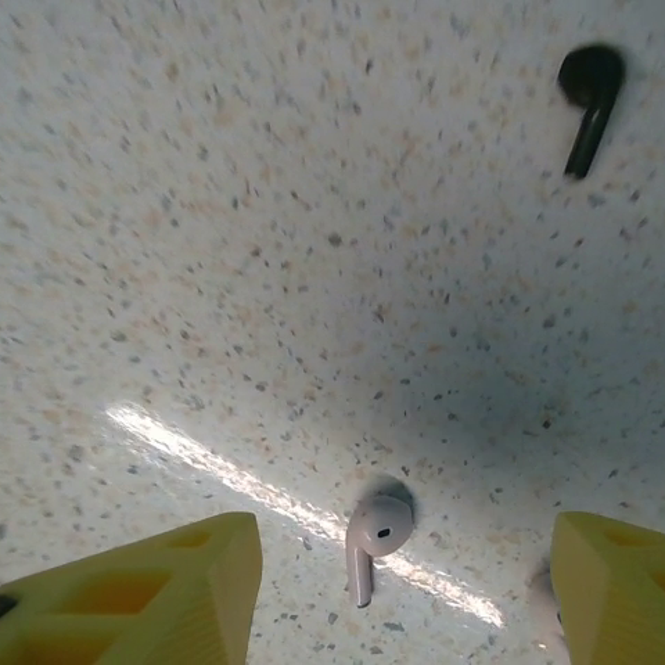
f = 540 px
> How far do the fingertips need to slide left or right to match up with the pale pink earbud at 377,532? In inches, please. Digits only. Use signs: + is right.
-0.3
> From the tips of the fingers, how far forward along the approach axis is the pale pink earbud at 377,532? In inches, please. Digits only.
1.5
